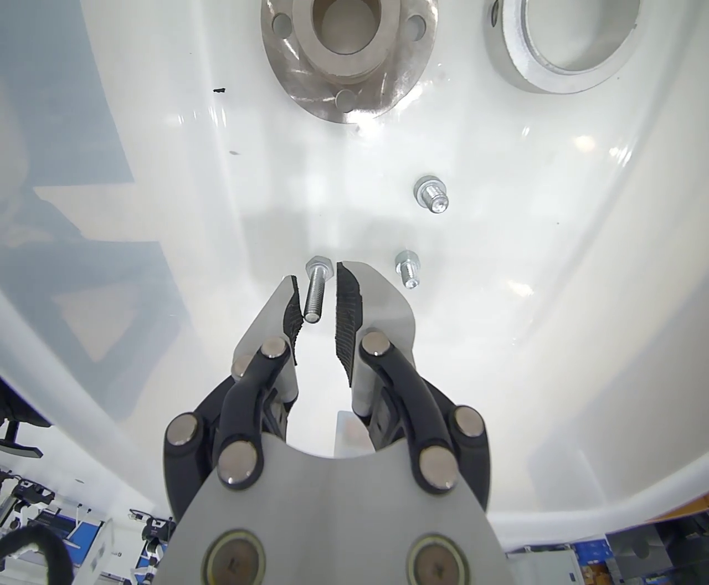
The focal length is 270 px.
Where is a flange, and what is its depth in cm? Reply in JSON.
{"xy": [340, 76], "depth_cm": 7.5}
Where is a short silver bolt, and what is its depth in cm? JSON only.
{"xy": [407, 262], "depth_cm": 13.4}
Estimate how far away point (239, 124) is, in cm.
10.6
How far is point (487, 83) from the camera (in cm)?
9.1
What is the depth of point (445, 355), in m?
0.186
